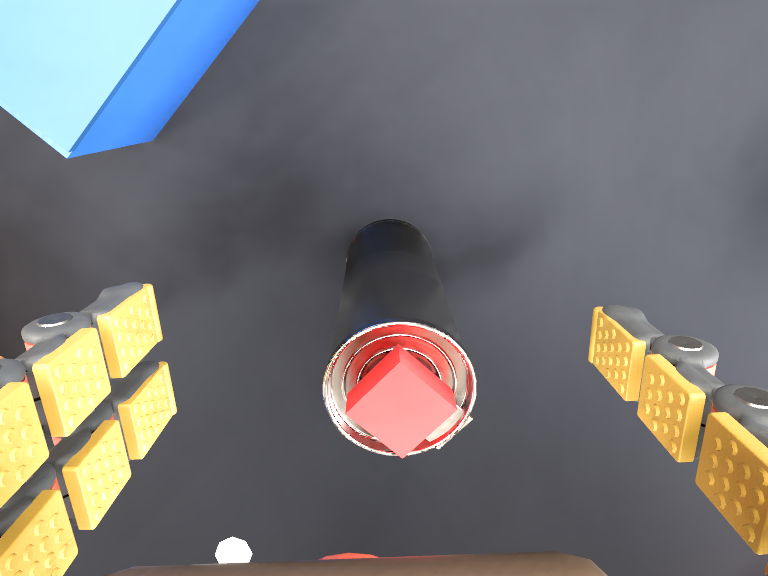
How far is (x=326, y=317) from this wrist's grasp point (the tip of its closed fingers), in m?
0.10

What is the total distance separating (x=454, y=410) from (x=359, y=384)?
2.6 cm

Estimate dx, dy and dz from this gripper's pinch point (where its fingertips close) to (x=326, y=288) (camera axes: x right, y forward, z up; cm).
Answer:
(-2.6, 9.3, 1.6)

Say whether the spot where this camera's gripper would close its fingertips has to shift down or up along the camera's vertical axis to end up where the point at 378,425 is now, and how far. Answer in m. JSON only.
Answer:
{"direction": "down", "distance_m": 0.019}

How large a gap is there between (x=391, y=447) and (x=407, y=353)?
2.5cm

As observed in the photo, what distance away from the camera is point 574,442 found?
0.964 feet

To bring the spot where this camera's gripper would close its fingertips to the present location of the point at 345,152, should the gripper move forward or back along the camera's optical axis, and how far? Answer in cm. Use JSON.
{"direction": "forward", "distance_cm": 7.1}

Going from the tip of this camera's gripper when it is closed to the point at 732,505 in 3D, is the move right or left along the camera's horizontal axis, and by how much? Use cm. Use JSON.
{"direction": "right", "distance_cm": 6.8}

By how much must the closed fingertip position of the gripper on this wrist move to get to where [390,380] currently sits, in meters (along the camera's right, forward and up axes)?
(0.004, -0.036, -0.006)

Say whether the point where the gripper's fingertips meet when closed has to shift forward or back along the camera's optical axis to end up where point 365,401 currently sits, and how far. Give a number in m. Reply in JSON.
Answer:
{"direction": "back", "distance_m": 0.034}

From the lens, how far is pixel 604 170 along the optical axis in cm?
24.4

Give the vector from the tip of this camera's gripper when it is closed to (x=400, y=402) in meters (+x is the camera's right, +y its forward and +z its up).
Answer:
(0.006, -0.034, -0.012)

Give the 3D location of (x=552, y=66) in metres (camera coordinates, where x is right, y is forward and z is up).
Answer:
(0.072, 0.228, 0.094)

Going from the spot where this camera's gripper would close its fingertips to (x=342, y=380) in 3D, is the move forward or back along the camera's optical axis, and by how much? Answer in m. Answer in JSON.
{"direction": "back", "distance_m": 0.022}

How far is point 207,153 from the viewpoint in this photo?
239 millimetres

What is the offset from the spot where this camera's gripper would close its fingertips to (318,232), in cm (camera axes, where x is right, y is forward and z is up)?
(-2.9, 8.3, 4.2)

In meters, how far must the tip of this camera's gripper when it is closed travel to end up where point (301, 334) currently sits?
0.11

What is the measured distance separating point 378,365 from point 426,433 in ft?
0.07

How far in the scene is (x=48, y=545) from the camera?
109 millimetres

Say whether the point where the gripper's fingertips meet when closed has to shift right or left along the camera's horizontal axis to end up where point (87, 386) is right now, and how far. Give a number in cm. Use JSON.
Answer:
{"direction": "left", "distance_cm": 6.7}
